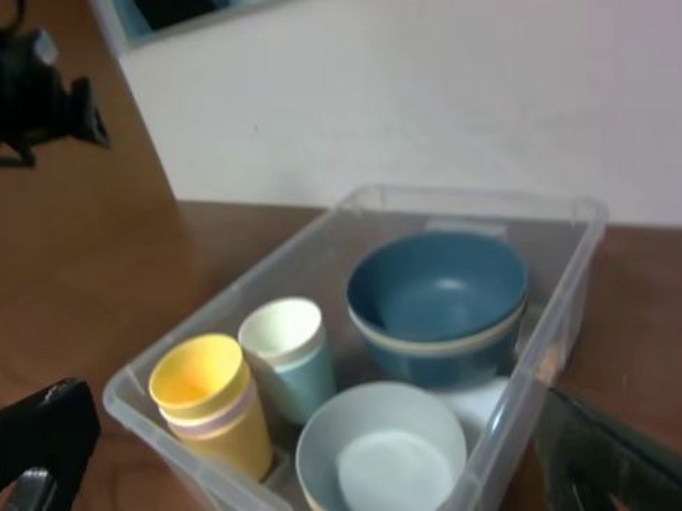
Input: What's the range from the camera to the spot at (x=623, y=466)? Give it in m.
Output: 0.072 m
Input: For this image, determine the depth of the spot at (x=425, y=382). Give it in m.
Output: 0.418 m
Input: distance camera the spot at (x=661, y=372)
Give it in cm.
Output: 42.1 cm
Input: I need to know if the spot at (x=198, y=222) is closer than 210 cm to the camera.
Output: Yes
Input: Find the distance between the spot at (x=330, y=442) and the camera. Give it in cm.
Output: 37.1 cm
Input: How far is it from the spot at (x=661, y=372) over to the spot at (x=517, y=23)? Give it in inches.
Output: 16.5 in
